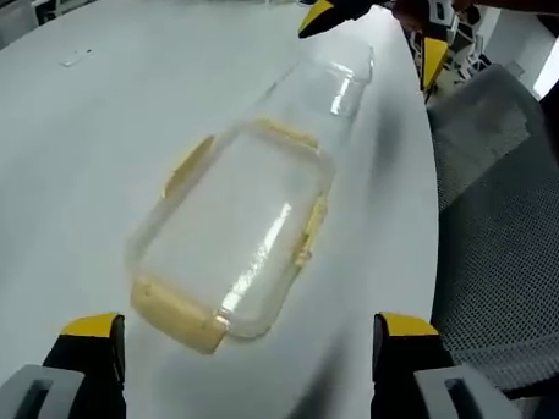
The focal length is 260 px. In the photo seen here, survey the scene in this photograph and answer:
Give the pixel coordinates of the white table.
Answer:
(22, 145)

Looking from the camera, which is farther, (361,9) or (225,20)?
(225,20)

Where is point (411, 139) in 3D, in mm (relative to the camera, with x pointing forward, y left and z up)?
(301, -175, 89)

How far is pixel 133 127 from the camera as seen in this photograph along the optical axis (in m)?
0.220

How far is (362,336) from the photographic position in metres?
0.156

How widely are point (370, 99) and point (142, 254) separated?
34.5cm

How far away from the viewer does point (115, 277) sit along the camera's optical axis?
0.473 feet

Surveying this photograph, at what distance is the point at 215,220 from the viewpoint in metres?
0.184

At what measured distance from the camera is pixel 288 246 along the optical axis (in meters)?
0.184

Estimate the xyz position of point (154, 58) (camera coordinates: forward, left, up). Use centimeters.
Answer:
(30.6, 18.3, 22.6)

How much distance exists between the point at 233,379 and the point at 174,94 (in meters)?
0.283

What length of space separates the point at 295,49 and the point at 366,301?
1.347 ft

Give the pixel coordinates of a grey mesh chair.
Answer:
(511, 243)

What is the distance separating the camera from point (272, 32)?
0.433 meters

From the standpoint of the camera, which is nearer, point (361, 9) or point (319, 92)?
point (361, 9)

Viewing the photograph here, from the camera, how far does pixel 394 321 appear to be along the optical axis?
0.099 meters

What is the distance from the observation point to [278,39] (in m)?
0.409

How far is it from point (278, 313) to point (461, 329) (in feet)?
0.516

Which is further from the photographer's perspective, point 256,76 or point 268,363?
point 256,76
